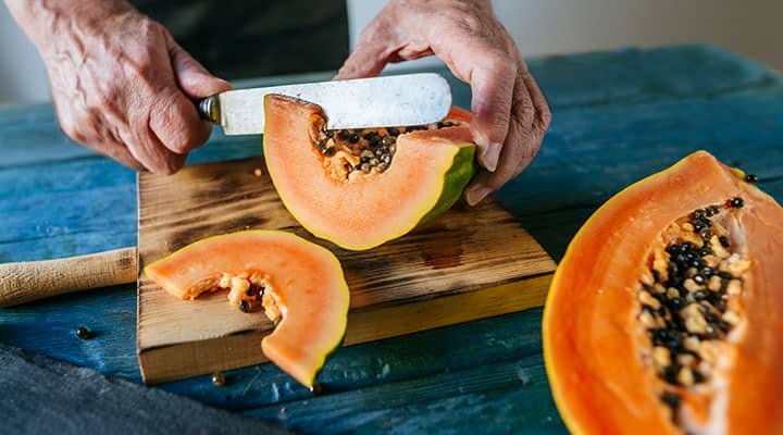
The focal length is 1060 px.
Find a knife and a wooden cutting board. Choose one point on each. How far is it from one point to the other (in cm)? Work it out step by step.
Knife: pixel (339, 103), depth ≈ 69.1 cm
Wooden cutting board: pixel (375, 278), depth ≈ 66.5 cm
Difference across the image ≈ 11.5 cm
Depth difference = 69.1 − 66.5 = 2.6 cm
Straight-line distance = √(difference across the image² + depth difference²) = √(11.5² + 2.6²) = 11.8 cm
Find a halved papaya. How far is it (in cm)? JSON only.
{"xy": [363, 173], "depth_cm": 68.0}
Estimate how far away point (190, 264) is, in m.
0.651
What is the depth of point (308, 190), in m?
0.695
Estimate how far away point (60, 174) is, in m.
0.841
